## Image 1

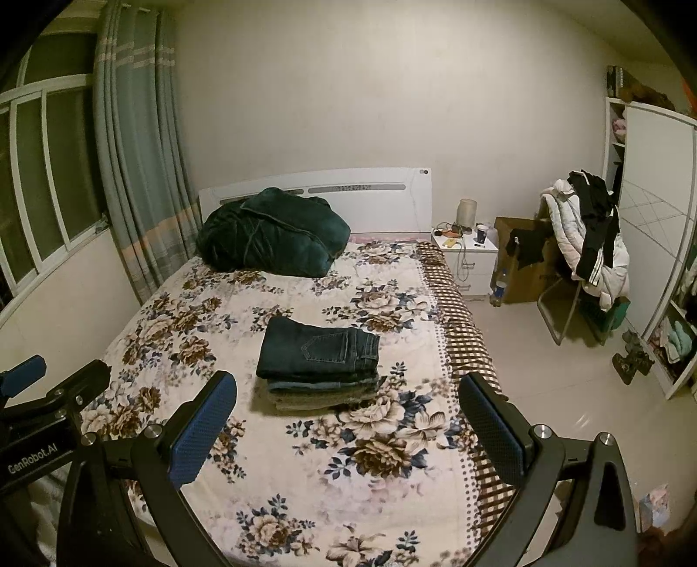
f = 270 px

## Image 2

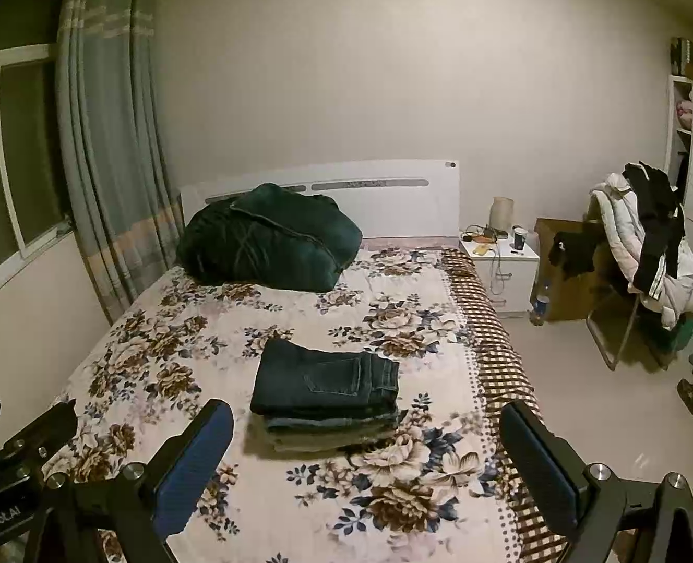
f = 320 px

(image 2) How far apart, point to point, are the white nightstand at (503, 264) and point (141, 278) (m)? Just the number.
2.13
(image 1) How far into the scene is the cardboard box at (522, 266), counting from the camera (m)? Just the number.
1.60
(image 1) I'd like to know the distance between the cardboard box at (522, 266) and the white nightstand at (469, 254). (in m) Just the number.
0.41
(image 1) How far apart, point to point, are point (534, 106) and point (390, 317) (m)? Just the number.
2.06
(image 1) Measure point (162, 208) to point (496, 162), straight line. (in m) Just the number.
2.47
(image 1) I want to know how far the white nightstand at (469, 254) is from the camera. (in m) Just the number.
1.69
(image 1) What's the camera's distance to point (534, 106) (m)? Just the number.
1.29
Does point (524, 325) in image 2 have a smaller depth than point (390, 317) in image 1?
No
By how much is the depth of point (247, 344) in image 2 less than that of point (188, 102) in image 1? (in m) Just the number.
0.28
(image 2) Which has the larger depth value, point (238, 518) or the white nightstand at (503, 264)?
white nightstand at (503, 264)
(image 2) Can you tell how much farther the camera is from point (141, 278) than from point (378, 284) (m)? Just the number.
0.22
